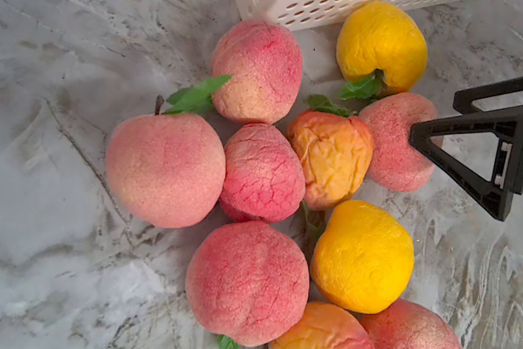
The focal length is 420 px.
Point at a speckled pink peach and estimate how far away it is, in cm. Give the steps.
Location: (246, 272)
Endpoints: (192, 257), (305, 306)
Size in pixels = sqrt((305 - 192)**2 + (306 - 257)**2) = 123 px
True size ~ 7.2 cm
Distance = focal length * true size / size in pixels = 420 * 7.2 / 123 = 24.6 cm
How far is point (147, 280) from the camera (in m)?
0.272
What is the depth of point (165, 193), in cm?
23.0
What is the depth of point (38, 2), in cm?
27.7
